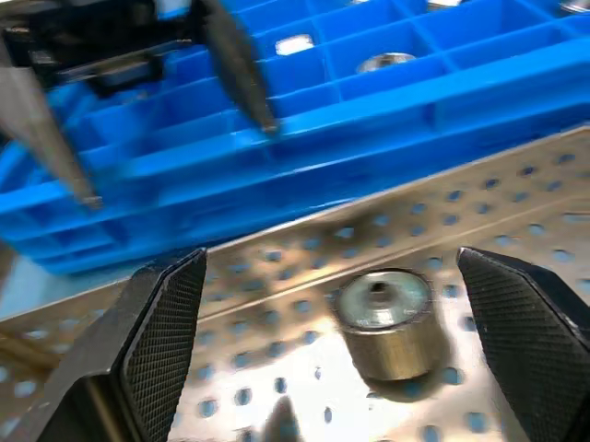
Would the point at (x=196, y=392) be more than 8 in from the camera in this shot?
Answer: no
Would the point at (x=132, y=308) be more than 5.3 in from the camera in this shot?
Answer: no
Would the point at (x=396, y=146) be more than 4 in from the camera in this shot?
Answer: yes
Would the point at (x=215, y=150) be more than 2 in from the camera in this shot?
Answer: yes
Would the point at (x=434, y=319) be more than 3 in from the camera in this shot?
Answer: yes
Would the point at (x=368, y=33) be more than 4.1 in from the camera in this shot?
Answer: yes
